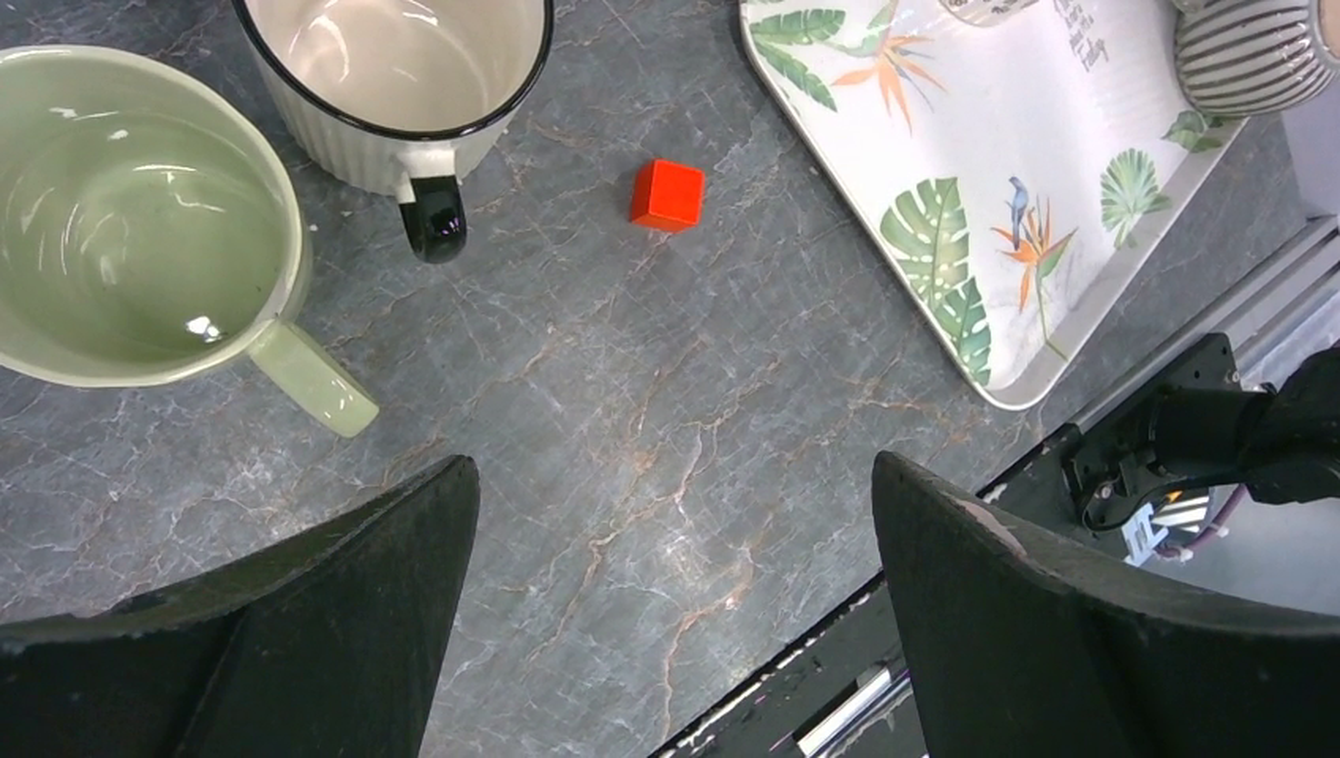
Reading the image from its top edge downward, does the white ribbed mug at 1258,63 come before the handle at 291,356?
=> Yes
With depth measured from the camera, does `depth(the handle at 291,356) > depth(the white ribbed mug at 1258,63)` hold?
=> No
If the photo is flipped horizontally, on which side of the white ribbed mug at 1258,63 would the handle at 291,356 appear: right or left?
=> Right
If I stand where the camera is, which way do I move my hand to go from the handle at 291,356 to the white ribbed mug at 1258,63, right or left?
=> Right
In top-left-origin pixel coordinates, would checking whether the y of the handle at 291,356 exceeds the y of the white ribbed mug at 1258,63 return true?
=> Yes
